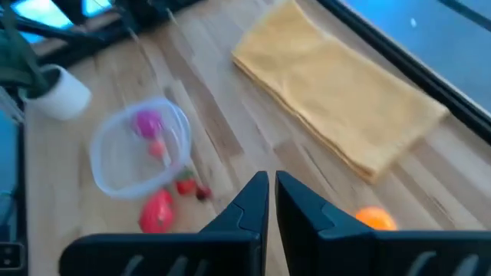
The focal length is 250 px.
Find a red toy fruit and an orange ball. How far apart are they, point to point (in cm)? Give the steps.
Red toy fruit: at (156, 221), depth: about 37.1 cm
Orange ball: at (372, 215), depth: about 33.4 cm
Difference across the image: about 30.5 cm
Depth difference = 37.1 - 33.4 = 3.7 cm
Distance = sqrt(difference across the image^2 + depth difference^2) = sqrt(30.5^2 + 3.7^2) = 30.7 cm
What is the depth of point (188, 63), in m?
0.582
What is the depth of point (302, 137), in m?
0.440
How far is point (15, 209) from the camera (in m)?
0.464
